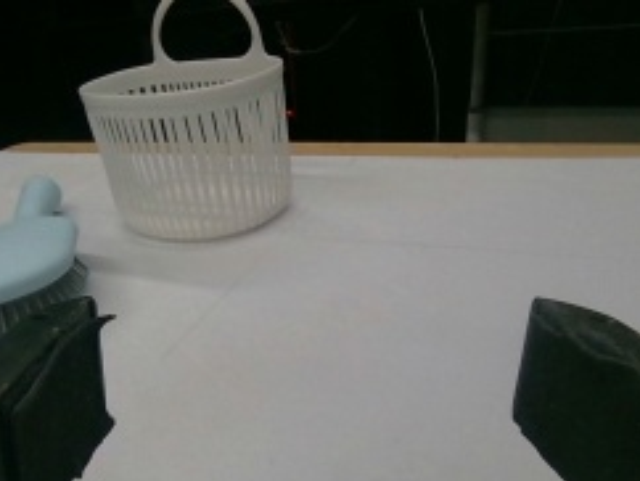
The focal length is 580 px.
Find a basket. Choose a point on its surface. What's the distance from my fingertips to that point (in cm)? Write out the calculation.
Where the fingertips would meet: pixel (308, 350), depth ≈ 11.2 cm
Basket: pixel (189, 141), depth ≈ 32.8 cm
Forward = object depth - fingertip depth = 32.8 - 11.2 = 21.6 cm
Right of the fingertips ≈ -5.1 cm
Down from the fingertips ≈ -10.7 cm
Straight-line distance = sqrt(forward^2 + right^2 + down^2) = sqrt(21.6^2 + (-5.1)^2 + (-10.7)^2) = 24.6 cm
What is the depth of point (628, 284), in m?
0.27
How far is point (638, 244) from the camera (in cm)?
29.4
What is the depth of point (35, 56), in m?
1.48
